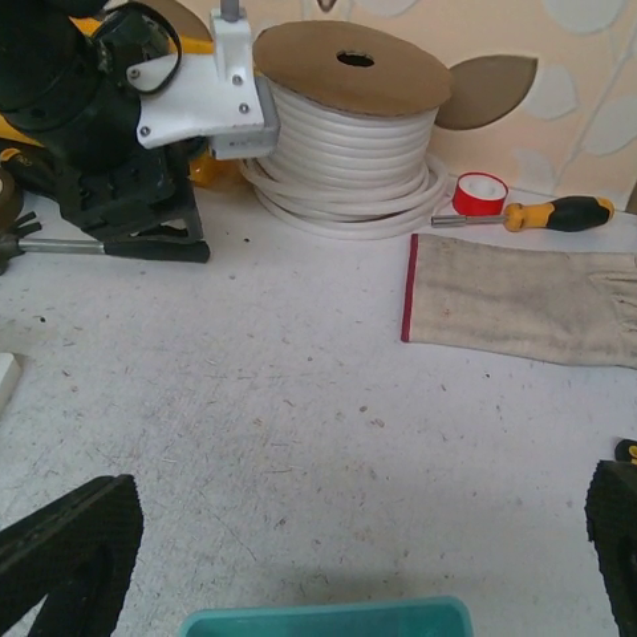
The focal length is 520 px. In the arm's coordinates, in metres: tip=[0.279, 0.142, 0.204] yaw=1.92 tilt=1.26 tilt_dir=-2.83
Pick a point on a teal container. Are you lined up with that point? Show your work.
Teal container: pixel (438, 616)
Spot straight below the gripper: below the image
Error right in the image ≈ 0.048 m
Error up in the image ≈ 0.017 m
Image right, in the arm's axes = (cos(yaw), sin(yaw)) = (cos(1.92), sin(1.92)) = (-0.342, 0.940)
Image up, in the arm's axes = (-sin(yaw), cos(yaw)) = (-0.940, -0.342)
Move = error right · image right + error up · image up = 0.048 · (-0.342, 0.940) + 0.017 · (-0.940, -0.342) = (-0.032, 0.039) m
Goal = tip + move = (0.279, 0.142) + (-0.032, 0.039) = (0.247, 0.181) m
Distance to move = √((-0.032)² + 0.039²) = 0.050 m
Lined up (within 0.02 m)? 0.050 ≥ 0.02, so no
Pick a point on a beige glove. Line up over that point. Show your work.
Beige glove: pixel (564, 308)
Spot straight below the gripper: below the image
Error right in the image ≈ 0.177 m
Error up in the image ≈ 0.244 m
Image right, in the arm's axes = (cos(yaw), sin(yaw)) = (cos(1.92), sin(1.92)) = (-0.342, 0.940)
Image up, in the arm's axes = (-sin(yaw), cos(yaw)) = (-0.940, -0.342)
Move = error right · image right + error up · image up = 0.177 · (-0.342, 0.940) + 0.244 · (-0.940, -0.342) = (-0.290, 0.083) m
Goal = tip + move = (0.279, 0.142) + (-0.290, 0.083) = (-0.011, 0.225) m
Distance to move = √((-0.290)² + 0.083²) = 0.302 m
Already lined up (within 0.02 m)? 0.302 ≥ 0.02, so no
